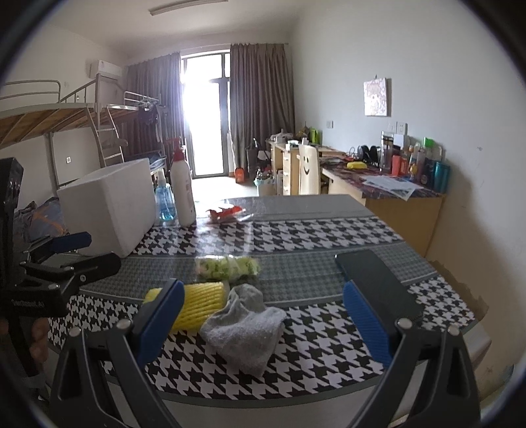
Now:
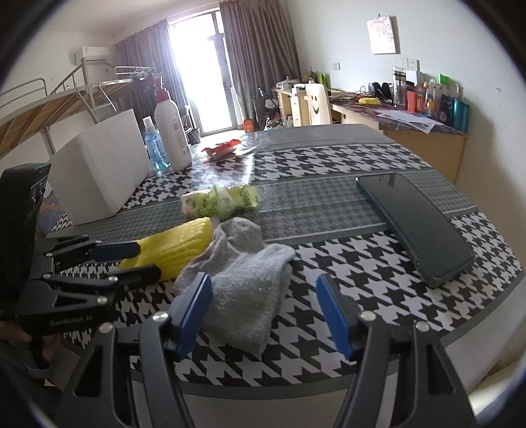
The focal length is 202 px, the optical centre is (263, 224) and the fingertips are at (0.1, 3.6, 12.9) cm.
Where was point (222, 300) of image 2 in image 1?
[239, 341]
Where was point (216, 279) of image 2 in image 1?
[233, 327]
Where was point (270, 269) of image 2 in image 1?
[272, 325]
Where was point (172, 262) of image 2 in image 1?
[198, 313]
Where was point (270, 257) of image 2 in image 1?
[270, 317]
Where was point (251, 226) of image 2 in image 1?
[257, 292]
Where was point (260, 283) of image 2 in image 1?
[265, 333]
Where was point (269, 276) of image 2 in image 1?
[271, 329]
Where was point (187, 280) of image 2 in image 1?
[210, 326]
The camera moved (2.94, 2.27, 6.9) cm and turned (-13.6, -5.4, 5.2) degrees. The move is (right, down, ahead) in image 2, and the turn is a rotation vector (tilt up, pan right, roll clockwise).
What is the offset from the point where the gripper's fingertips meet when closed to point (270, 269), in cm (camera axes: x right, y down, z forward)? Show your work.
Same point in image 1: (272, 325)
Lens distortion: too large to triangulate
Depth by eye ≈ 12.2 cm
Right of the camera = (x - centre x) × depth / focal length = (270 - 263) × 12.2 / 202 = 0.4 cm
Down from the camera = (y - centre y) × depth / focal length = (269 - 224) × 12.2 / 202 = 2.7 cm
From the fingertips = (right, down, depth) - fingertips = (0.4, 2.7, 12.2) - (0.1, 3.6, 12.9) = (0.3, -0.9, -0.7) cm
Between the fingers? maybe
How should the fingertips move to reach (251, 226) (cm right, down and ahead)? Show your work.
Same point in image 1: (257, 292)
Lens distortion: small
Without the rotation = (257, 292) rotated by (13.6, 5.4, -5.2) degrees = (280, 241)
Disparity in x = 280 - 251 = 29 px
Pixels from centre = 280 - 263 = 17 px
Depth = (focal length × move right - pixels from centre × move ahead) / disparity = (202 × 2.94 - 17 × 6.9) / 29 = (593.88 - 117.3) / 29 = 476.58 / 29 = 16.4 cm
Right of the camera = (x - centre x) × depth / focal length = (251 - 263) × 16.4 / 202 = -1.0 cm
Down from the camera = (y - centre y) × depth / focal length = (226 - 224) × 16.4 / 202 = 0.2 cm
From the fingertips = (right, down, depth) - fingertips = (-1.0, 0.2, 16.4) - (0.1, 3.6, 12.9) = (-1.1, -3.4, 3.5) cm
Between the fingers? no
